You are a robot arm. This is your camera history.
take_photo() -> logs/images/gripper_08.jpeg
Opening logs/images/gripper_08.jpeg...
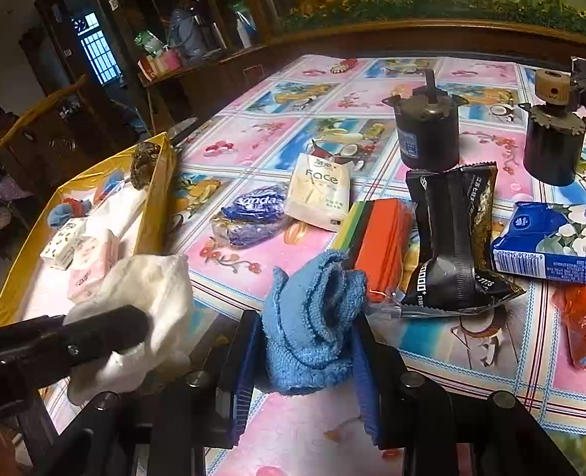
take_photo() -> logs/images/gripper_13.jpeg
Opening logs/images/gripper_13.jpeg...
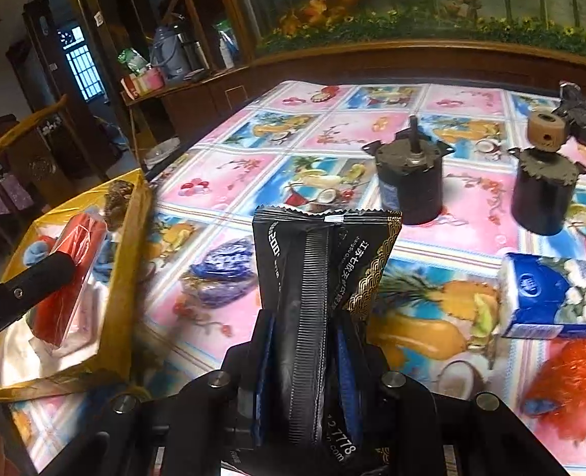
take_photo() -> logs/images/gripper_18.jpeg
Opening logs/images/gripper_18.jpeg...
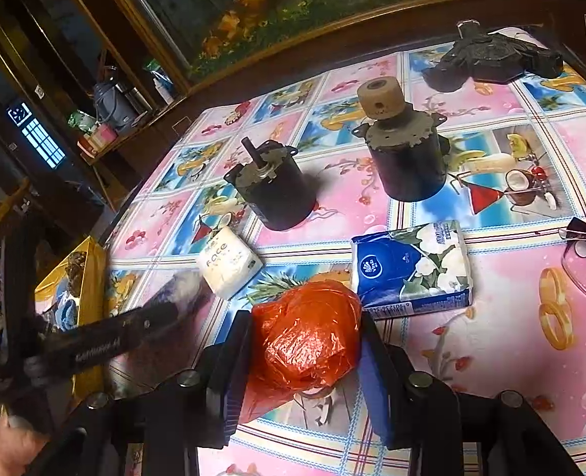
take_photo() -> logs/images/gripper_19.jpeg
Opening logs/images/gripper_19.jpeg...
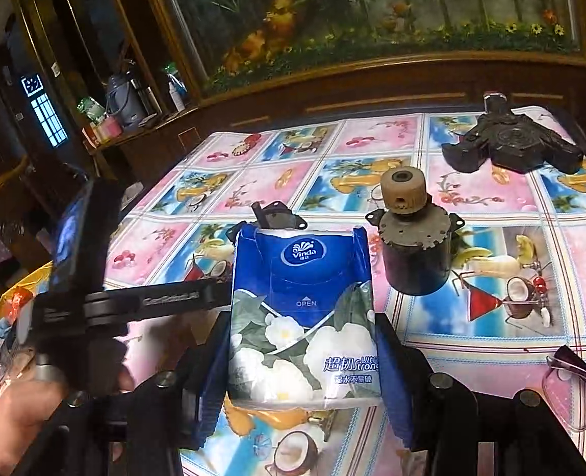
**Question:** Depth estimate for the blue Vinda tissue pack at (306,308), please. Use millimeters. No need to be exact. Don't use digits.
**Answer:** One hundred eleven millimetres

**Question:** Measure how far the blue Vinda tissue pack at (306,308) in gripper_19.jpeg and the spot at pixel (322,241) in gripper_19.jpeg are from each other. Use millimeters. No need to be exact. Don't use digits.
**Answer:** Thirty millimetres

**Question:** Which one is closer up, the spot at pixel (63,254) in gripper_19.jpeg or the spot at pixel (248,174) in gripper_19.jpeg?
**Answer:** The spot at pixel (63,254) in gripper_19.jpeg

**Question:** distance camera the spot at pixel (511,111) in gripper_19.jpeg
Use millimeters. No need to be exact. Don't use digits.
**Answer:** Three hundred sixty-four millimetres

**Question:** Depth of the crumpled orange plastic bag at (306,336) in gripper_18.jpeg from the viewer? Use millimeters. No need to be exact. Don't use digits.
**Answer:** One hundred five millimetres

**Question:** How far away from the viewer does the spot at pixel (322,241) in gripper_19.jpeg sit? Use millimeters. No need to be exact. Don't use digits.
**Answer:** One hundred twenty-eight millimetres

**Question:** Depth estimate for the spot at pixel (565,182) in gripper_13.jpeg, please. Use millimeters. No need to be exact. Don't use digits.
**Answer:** One hundred seventy millimetres

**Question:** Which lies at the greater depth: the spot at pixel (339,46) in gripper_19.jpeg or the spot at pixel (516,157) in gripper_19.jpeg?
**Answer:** The spot at pixel (339,46) in gripper_19.jpeg

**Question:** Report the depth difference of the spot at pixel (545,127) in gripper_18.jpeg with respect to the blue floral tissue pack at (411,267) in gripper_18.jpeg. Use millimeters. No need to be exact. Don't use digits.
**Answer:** Thirty-eight millimetres

